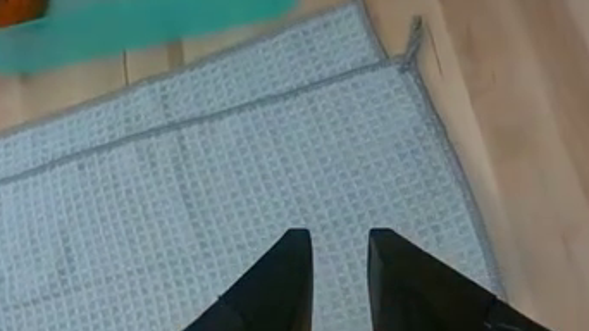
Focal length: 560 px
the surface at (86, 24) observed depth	0.36 metres
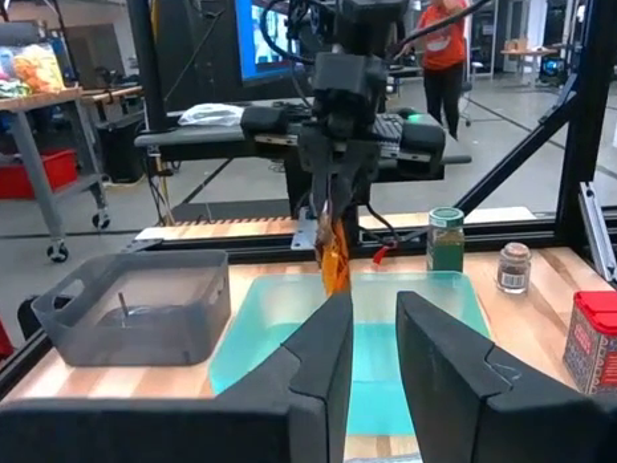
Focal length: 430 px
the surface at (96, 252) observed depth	2.92 metres
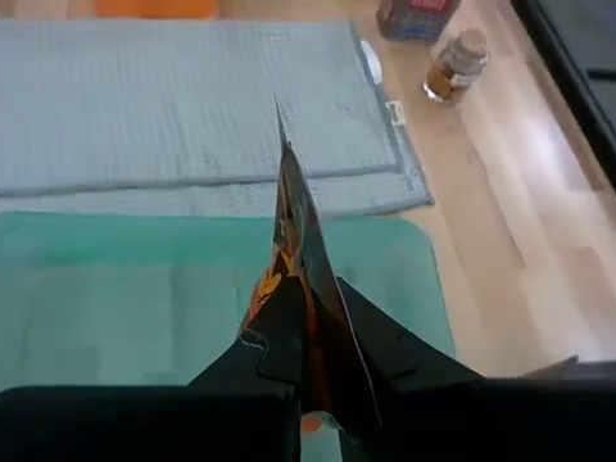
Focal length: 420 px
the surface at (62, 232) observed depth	0.27 metres
